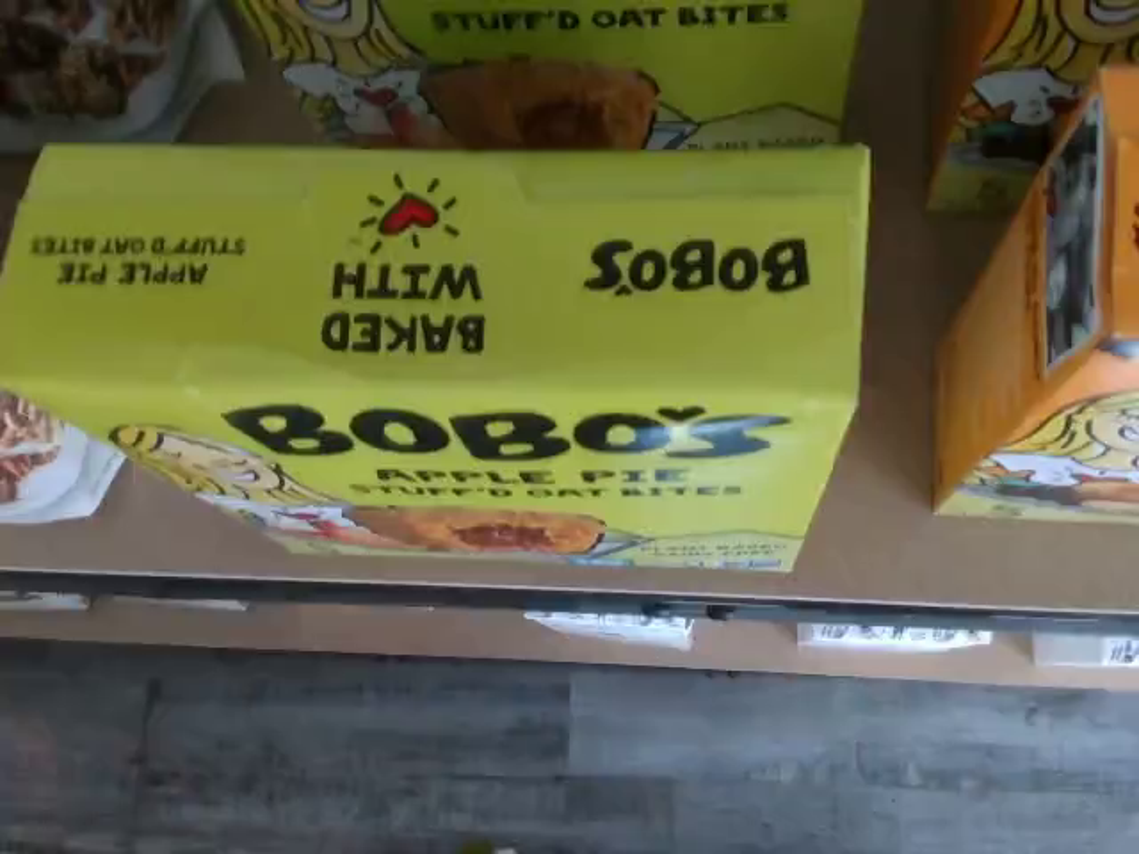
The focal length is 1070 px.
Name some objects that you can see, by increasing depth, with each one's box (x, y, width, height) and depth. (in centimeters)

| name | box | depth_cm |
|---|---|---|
| yellow-green snack box | [0, 146, 868, 425] | 18.0 |
| orange snack box | [936, 66, 203, 457] | 21.2 |
| orange snack box | [929, 0, 210, 212] | 26.8 |
| yellow-green snack box | [237, 0, 626, 149] | 29.2 |
| white plastic snack bag | [0, 391, 125, 134] | 32.0 |
| white plastic snack bag | [0, 0, 244, 153] | 33.6 |

